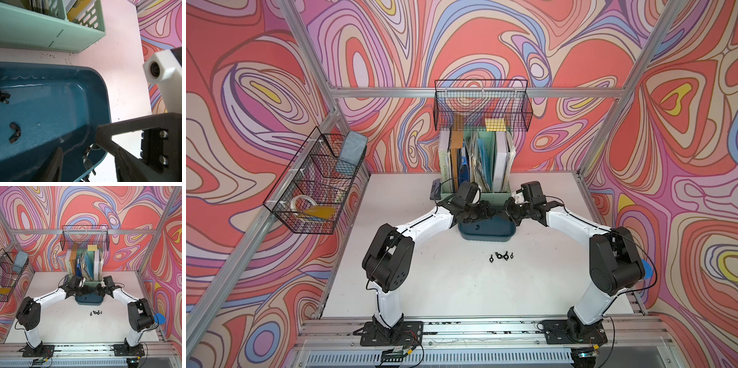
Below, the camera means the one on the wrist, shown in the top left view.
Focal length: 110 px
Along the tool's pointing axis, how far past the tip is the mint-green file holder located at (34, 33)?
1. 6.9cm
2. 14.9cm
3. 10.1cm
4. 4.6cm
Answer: 3. 10.1cm
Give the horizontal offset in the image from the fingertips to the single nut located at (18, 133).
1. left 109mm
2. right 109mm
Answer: 1. left 109mm
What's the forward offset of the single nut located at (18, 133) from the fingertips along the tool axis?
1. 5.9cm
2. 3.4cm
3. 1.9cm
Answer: 1. 5.9cm
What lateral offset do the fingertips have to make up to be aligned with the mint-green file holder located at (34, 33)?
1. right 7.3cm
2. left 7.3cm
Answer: 2. left 7.3cm
